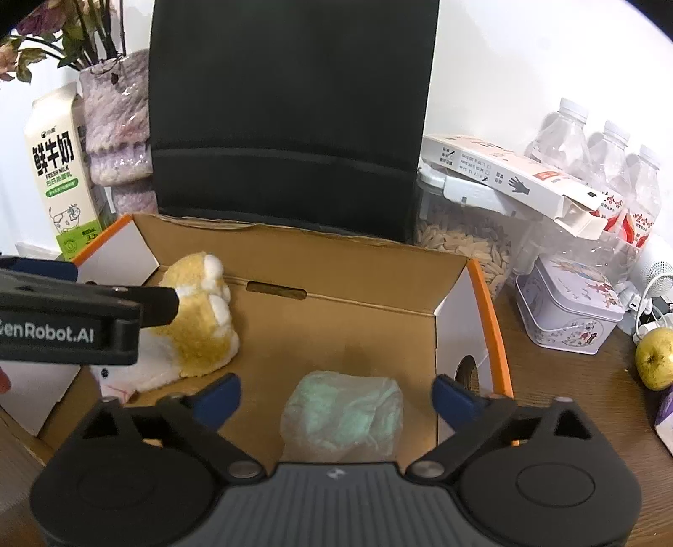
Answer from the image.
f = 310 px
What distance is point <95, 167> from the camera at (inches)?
9.8 in
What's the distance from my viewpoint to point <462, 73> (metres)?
0.233 m
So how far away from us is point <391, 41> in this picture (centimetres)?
14.8 cm
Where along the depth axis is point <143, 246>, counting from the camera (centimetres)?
27.6 cm
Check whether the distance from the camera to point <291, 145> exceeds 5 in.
yes
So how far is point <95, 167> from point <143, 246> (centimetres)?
12.1 cm
